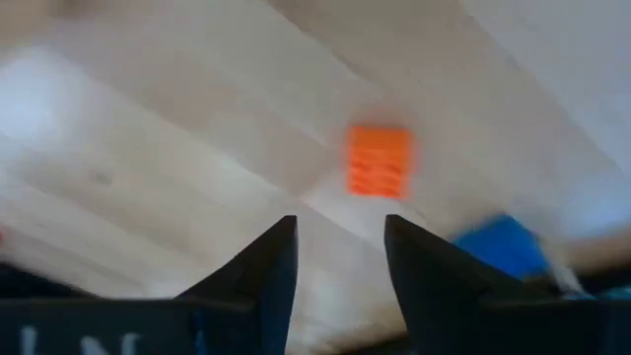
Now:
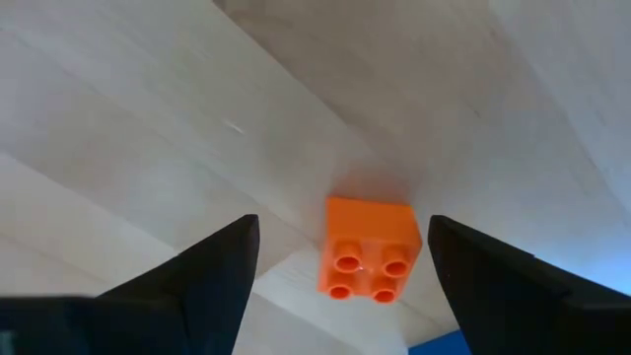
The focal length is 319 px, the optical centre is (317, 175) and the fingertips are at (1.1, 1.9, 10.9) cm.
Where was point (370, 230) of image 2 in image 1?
[379, 147]
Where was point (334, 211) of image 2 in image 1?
[355, 136]
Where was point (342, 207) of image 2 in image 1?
[360, 133]
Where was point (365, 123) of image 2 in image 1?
[371, 74]
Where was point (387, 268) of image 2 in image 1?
[391, 172]
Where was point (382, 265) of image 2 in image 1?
[388, 170]
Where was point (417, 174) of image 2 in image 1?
[407, 104]
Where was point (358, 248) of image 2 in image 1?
[371, 159]
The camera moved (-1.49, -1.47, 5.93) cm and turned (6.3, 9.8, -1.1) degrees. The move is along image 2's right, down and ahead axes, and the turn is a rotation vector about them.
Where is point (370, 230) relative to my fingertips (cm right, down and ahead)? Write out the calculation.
Match in image 1: (379, 147)
Lens distortion: small
Corrected for the turn = (379, 147) rotated by (-6.3, -9.8, 1.1) degrees = (324, 183)
Shift in y = 183 − 230 = -47 px
Pixels from centre = 183 − 175 = 8 px
Depth = (focal length × move down − pixels from centre × move ahead) / shift = (319 × (-1.47) − 8 × 5.93) / (-47) = (-468.93 − 47.44) / (-47) = -516.37 / (-47) = 11.0 cm
Right of the camera = (x − centre x) × depth / focal length = (370 − 317) × 11.0 / 319 = 1.8 cm
Down from the camera = (y − centre y) × depth / focal length = (230 − 175) × 11.0 / 319 = 1.9 cm
Offset = (right, down, depth) − fingertips = (1.8, 1.9, 11.0) − (1.1, 1.9, 10.9) = (0.7, 0.0, 0.1) cm
Is that point where the fingertips would close? yes
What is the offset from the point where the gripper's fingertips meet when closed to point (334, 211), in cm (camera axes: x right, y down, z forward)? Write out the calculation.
Match in image 1: (355, 136)
Lens distortion: small
Corrected for the turn = (355, 136) rotated by (-6.3, -9.8, 1.1) degrees = (301, 172)
Shift in y = 172 − 211 = -39 px
Pixels from centre = 172 − 175 = -3 px
Depth = (focal length × move down − pixels from centre × move ahead) / shift = (319 × (-1.47) − (-3) × 5.93) / (-39) = (-468.93 − (-17.79)) / (-39) = -451.14 / (-39) = 11.6 cm
Right of the camera = (x − centre x) × depth / focal length = (334 − 317) × 11.6 / 319 = 0.6 cm
Down from the camera = (y − centre y) × depth / focal length = (211 − 175) × 11.6 / 319 = 1.3 cm
Offset = (right, down, depth) − fingertips = (0.6, 1.3, 11.6) − (1.1, 1.9, 10.9) = (-0.5, -0.6, 0.7) cm
Is that point where the fingertips would close? maybe
